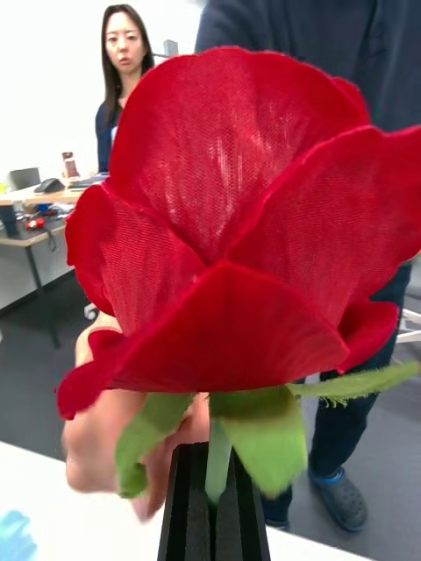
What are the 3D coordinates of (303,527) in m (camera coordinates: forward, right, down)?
(1.104, 0.314, 0.797)

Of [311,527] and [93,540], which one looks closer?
[93,540]

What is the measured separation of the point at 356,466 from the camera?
50.05 inches

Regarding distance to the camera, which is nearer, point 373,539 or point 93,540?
point 93,540

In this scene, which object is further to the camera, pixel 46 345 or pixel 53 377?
pixel 46 345

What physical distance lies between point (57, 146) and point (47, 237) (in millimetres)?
1207

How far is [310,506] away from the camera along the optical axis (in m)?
1.157

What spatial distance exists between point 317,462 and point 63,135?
284.7 cm

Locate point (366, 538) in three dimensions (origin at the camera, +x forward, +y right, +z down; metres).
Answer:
(1.060, 0.497, 0.800)

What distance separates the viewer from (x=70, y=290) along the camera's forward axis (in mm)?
2808

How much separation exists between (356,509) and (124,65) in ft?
5.961

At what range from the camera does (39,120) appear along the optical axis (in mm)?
2545

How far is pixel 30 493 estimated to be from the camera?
1.746 ft

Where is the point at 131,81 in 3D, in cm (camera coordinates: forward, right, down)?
(143.3, -31.4, -84.3)

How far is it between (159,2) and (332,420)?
12.812ft

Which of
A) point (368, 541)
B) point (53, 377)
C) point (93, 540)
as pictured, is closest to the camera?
point (93, 540)

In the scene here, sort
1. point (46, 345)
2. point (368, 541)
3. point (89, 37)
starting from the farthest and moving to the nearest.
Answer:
point (89, 37)
point (46, 345)
point (368, 541)

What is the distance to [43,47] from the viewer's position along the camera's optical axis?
2.435 m

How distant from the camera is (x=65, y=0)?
2.508m

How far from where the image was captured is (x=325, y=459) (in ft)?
3.546

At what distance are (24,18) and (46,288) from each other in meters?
1.911

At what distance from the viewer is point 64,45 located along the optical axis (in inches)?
101.28

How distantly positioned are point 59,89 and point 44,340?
1904 millimetres
